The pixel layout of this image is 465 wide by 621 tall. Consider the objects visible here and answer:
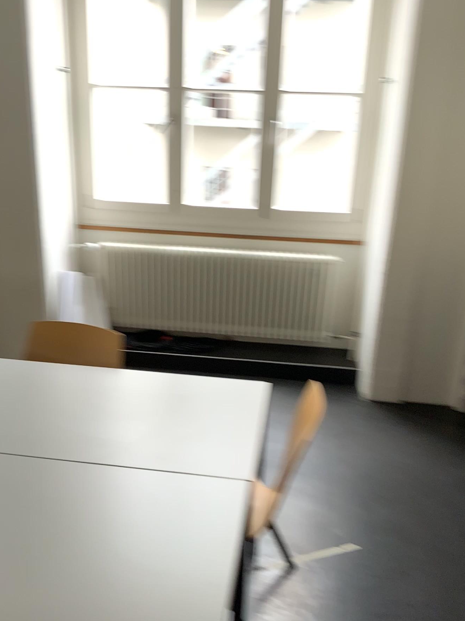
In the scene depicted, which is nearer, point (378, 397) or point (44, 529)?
point (44, 529)

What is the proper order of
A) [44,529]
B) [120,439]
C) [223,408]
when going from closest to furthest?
[44,529] → [120,439] → [223,408]

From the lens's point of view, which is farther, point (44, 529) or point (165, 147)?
point (165, 147)

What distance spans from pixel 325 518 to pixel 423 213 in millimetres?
1770

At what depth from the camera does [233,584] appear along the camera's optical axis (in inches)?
62.4

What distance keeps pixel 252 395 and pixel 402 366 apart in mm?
1874

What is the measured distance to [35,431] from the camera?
1.62 metres

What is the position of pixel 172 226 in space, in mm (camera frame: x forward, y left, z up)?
(3897, 414, 585)

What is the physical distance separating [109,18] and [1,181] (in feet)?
4.15

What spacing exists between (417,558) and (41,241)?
279 cm

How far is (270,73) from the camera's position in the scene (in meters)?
3.55

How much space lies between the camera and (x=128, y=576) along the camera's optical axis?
44.0 inches

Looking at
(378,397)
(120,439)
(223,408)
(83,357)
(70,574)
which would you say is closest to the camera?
(70,574)

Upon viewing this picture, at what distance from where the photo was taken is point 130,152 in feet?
12.5

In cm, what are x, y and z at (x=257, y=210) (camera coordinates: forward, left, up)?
(381, -17, 68)

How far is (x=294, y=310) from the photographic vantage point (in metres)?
3.87

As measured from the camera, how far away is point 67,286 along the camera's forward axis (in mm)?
3631

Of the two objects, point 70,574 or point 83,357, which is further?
point 83,357

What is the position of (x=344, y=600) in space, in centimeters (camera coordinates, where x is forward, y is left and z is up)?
(200, -40, -103)

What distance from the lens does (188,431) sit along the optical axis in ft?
5.47

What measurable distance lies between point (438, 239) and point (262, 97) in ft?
4.68

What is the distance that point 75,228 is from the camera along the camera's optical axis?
3.67 metres

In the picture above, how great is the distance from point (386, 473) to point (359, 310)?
1146 millimetres
